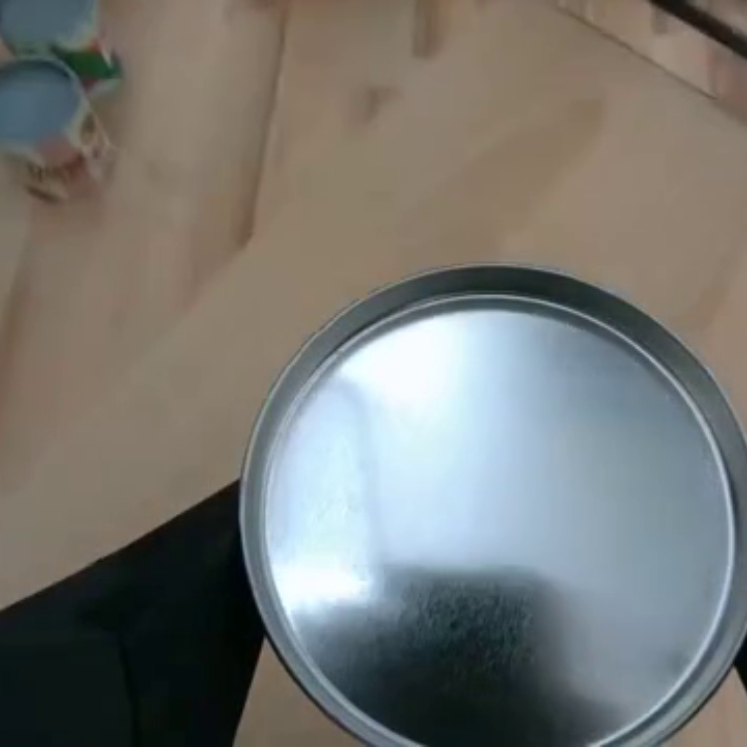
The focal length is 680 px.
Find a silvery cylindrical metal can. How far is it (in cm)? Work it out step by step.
Position in the image: (40, 123)
Opposite edges: (9, 157), (86, 97)
Size in the image = √((86 - 9)² + (157 - 97)²) = 98 px
Physical size ≈ 5.6 cm
Depth = focal length · physical size / size in the image = 680 · 5.6 / 98 = 38.9 cm
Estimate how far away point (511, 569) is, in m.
0.084
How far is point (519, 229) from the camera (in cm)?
28.2
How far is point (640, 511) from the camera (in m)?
0.086
